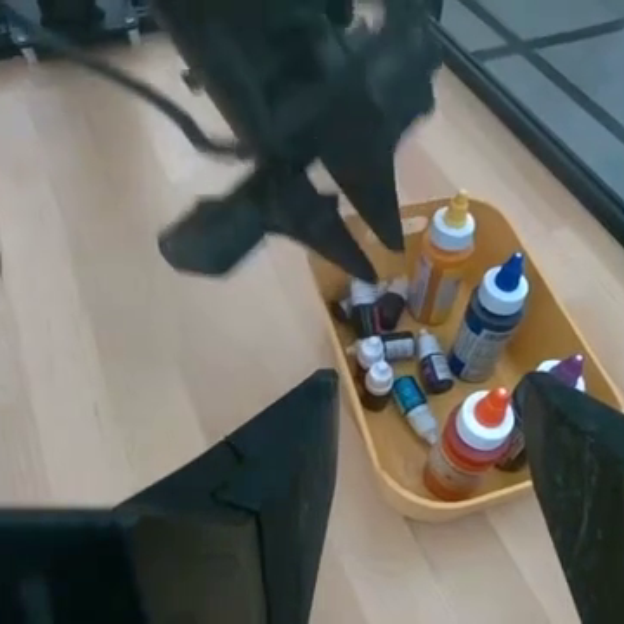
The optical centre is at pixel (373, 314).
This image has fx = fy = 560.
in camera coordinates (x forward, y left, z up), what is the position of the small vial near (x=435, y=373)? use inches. (15.1, -1.8, -1.7)
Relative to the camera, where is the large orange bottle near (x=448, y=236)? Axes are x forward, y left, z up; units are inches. (14.2, -1.9, 1.8)
